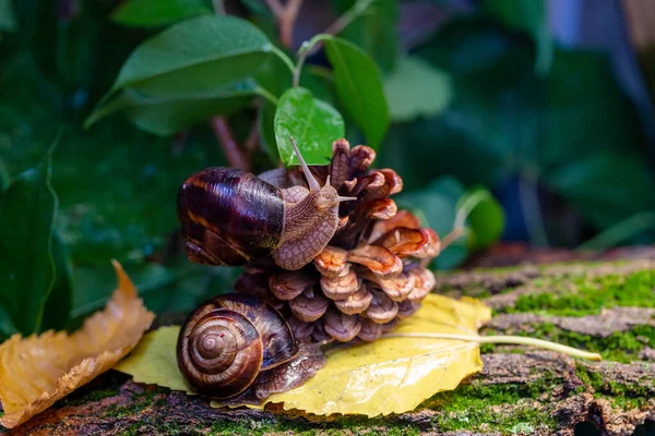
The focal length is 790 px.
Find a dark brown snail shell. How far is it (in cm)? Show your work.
Position in the image: (233, 343)
Edges: (179, 366), (285, 322)
Apparent size = √((285 - 179)² + (366 - 322)²) = 115 px
Actual size ≈ 3.1 cm
Distance from the camera = focal length × actual size / apparent size = 790 × 3.1 / 115 = 21.3 cm
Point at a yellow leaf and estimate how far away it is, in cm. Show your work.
Position in the image: (355, 366)
Edges: (119, 370), (479, 356)
Apparent size = √((479 - 119)² + (370 - 356)²) = 360 px
Actual size ≈ 10.3 cm
Distance from the camera = focal length × actual size / apparent size = 790 × 10.3 / 360 = 22.6 cm
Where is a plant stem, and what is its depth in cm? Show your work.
Position in the image: (504, 340)
Edges: (382, 336), (600, 358)
Apparent size = √((600 - 382)² + (358 - 336)²) = 219 px
Actual size ≈ 6.6 cm
Distance from the camera = focal length × actual size / apparent size = 790 × 6.6 / 219 = 23.8 cm
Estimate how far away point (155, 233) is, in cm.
31.5
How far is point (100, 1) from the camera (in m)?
0.332
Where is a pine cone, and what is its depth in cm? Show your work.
Position in the image: (350, 257)
Edges: (316, 340), (388, 170)
Apparent size = √((388 - 316)² + (340 - 170)²) = 185 px
Actual size ≈ 5.4 cm
Distance from the camera = focal length × actual size / apparent size = 790 × 5.4 / 185 = 23.1 cm
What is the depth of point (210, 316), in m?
0.219
